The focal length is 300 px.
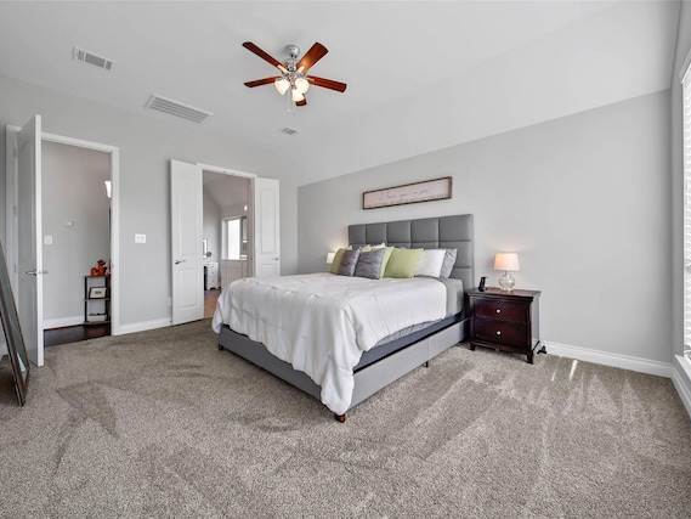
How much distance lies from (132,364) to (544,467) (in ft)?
10.9

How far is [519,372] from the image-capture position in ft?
8.28

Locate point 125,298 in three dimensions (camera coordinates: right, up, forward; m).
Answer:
(-2.85, -0.51, 4.04)

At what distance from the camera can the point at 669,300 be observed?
2.36m

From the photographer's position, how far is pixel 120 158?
400 cm

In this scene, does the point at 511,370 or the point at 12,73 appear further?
the point at 12,73

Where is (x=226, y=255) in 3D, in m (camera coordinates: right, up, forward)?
(-3.46, 0.11, 8.97)

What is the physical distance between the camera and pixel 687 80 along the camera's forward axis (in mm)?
1981

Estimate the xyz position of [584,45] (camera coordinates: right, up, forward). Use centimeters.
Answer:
(193, 172, 231)

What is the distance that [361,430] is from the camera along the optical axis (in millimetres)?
1761

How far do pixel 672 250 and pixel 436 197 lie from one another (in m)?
2.24

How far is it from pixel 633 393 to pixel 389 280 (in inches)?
82.8

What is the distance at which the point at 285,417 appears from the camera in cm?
193

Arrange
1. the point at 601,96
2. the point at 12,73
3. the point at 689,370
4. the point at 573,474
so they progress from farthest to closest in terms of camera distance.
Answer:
the point at 12,73 → the point at 601,96 → the point at 689,370 → the point at 573,474

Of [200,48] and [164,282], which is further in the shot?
[164,282]

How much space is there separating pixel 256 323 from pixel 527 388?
223 centimetres

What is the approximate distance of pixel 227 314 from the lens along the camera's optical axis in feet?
10.0

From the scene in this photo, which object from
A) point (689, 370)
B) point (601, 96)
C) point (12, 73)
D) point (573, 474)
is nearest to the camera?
point (573, 474)

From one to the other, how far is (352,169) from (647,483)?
4.52 metres

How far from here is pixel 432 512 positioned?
3.93 feet

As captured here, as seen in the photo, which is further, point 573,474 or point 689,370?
point 689,370

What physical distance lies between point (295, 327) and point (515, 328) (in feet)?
6.94

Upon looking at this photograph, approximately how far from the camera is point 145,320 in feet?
13.8
